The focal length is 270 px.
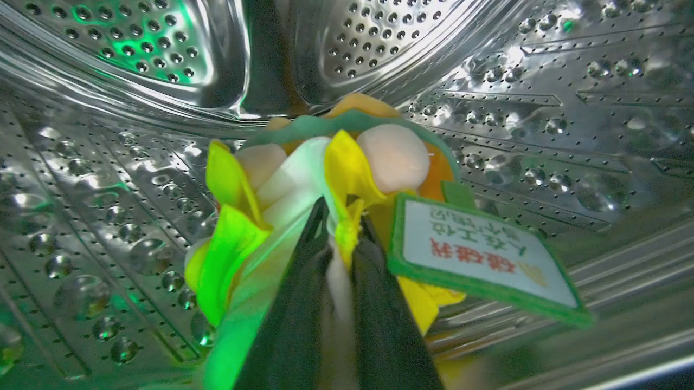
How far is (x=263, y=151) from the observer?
125 mm

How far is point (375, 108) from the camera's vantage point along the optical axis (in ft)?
0.49

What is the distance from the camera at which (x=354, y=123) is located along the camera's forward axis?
0.15m

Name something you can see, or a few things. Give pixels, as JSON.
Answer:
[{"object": "plush laundry", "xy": [336, 179]}]
